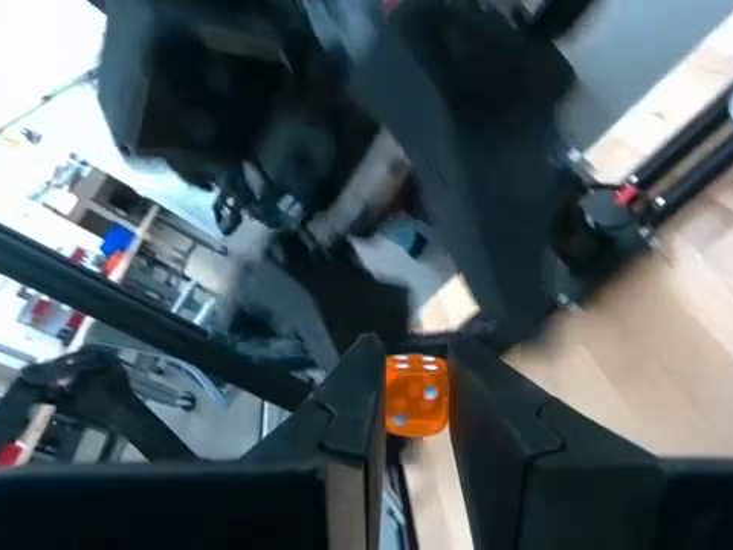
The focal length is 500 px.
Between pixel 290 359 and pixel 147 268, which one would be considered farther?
pixel 147 268

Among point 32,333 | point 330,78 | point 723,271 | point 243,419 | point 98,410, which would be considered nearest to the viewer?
point 330,78

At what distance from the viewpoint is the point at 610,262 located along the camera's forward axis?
20.87 inches

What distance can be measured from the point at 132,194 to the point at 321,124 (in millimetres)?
5188

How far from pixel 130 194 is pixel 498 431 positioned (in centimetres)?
528.8

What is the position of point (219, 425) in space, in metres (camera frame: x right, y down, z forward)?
(-1.028, 1.050, 3.467)

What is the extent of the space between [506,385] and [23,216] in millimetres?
4963

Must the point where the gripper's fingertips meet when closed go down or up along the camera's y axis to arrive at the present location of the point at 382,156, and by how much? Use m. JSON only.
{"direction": "up", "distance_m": 0.056}

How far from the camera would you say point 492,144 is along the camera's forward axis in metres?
0.103

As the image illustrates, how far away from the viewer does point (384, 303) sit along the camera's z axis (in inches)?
7.94

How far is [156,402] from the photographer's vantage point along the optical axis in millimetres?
3813

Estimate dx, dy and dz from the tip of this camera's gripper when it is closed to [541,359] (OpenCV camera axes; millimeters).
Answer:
(185, 77, 444)

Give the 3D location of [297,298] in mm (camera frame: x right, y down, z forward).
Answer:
(-27, 9, 191)

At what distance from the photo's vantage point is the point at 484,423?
0.076 metres

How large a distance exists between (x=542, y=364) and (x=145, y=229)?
4.796 metres

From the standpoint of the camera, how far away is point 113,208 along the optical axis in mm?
4636

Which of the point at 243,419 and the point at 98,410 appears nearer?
the point at 98,410

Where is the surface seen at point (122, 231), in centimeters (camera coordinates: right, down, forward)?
(-226.0, -40.6, 460.5)

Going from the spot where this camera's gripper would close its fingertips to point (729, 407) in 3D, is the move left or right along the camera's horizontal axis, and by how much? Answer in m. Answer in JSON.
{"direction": "right", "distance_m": 0.275}

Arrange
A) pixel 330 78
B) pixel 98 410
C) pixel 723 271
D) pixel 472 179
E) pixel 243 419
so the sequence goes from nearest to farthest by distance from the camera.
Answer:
pixel 472 179, pixel 330 78, pixel 723 271, pixel 98 410, pixel 243 419

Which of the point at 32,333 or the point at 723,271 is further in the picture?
the point at 32,333

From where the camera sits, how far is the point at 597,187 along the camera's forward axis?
55.2 cm

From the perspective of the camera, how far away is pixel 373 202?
0.158m

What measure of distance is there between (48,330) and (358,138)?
196.54 inches

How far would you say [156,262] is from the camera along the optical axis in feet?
15.354

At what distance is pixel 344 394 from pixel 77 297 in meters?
0.507

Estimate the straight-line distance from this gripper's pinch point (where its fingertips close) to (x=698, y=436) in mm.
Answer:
396
